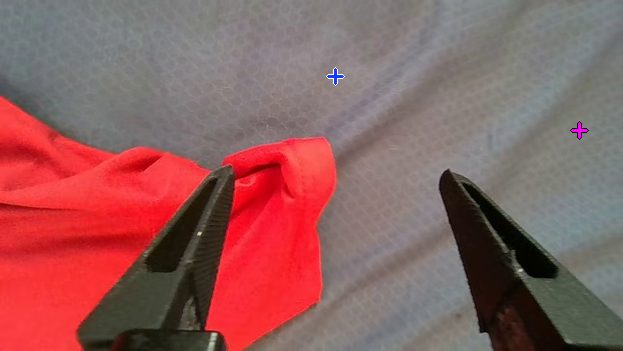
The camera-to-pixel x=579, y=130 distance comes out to 22.9 cm.
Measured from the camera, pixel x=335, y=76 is 22.9 cm away.
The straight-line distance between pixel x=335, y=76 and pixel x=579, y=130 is 18.4 cm.
